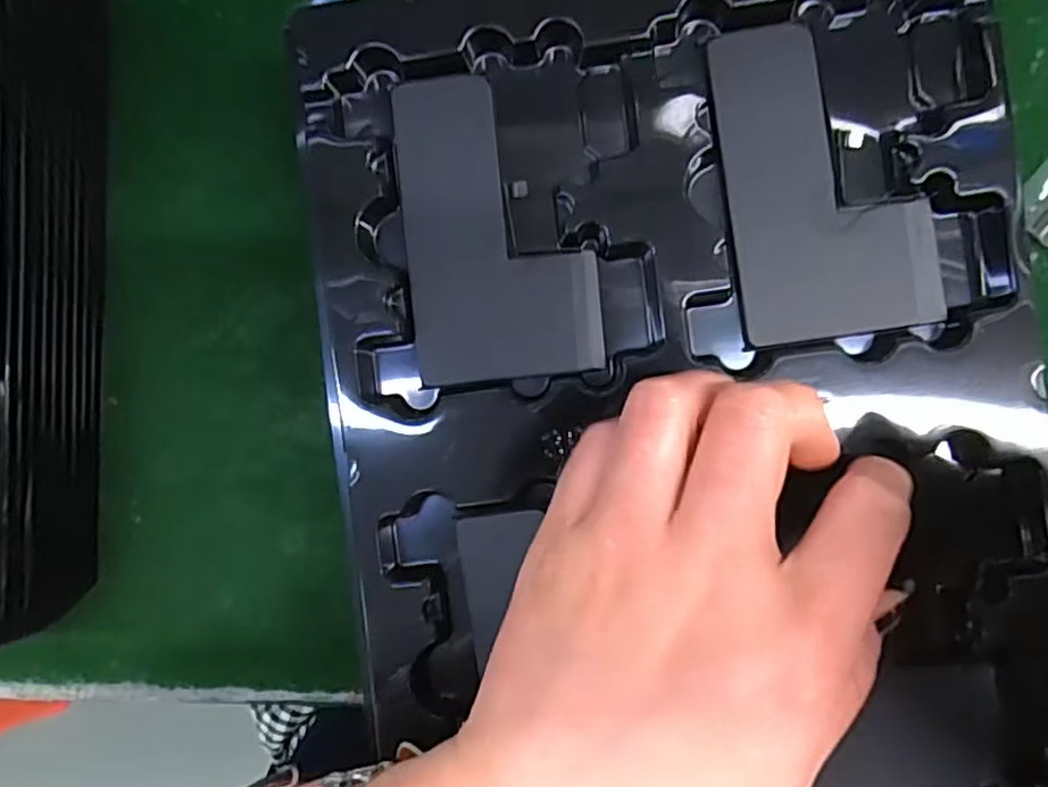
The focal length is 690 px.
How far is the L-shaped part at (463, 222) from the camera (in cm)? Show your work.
Edge pixels: (479, 76), (509, 380)
True size ~ 9.5 cm
Size in pixels = sqrt((509 - 479)**2 + (380 - 76)**2) = 305 px
Distance = focal length * true size / size in pixels = 690 * 9.5 / 305 = 21.5 cm
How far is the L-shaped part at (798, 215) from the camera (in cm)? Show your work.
Edge pixels: (794, 24), (839, 339)
True size ~ 9.6 cm
Size in pixels = sqrt((839 - 794)**2 + (339 - 24)**2) = 318 px
Distance = focal length * true size / size in pixels = 690 * 9.6 / 318 = 20.8 cm
